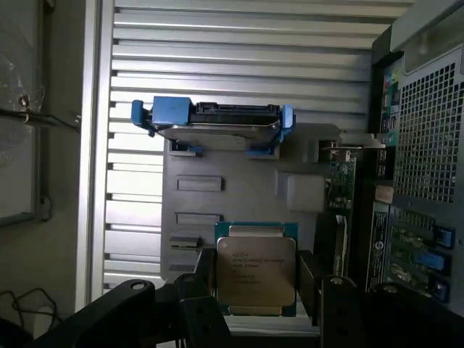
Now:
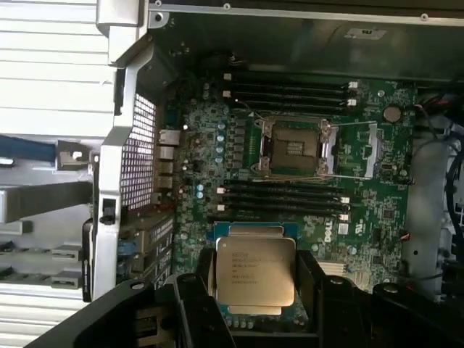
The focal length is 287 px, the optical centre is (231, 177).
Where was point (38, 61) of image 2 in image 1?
[230, 41]
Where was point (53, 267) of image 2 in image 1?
hidden
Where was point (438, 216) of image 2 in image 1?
out of view
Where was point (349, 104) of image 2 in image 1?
out of view
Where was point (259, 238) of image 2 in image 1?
moved
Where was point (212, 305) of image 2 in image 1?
on the gripper
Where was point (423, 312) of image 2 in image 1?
on the gripper
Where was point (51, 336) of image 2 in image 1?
on the gripper
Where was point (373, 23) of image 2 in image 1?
out of view
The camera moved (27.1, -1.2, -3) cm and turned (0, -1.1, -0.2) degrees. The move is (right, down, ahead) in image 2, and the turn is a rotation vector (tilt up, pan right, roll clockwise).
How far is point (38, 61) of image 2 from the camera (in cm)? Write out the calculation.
Same point in image 1: (230, 41)
Lens distortion: small
Without the rotation = (230, 41) rotated by (0, 1.1, 0.2) degrees = (236, 41)
Shift in x = 236 - 38 = 198 px
Pixels from centre = 236 - 231 = 5 px
Depth = (focal length · move right - pixels from centre · move ahead) / shift = (287 · 27.1 - 5 · (-3)) / 198 = (7777.7 - (-15)) / 198 = 7792.7 / 198 = 39.4 cm
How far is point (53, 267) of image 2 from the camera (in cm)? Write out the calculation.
Same point in image 1: hidden, so can't triangulate
Estimated depth ≈ 38.4 cm
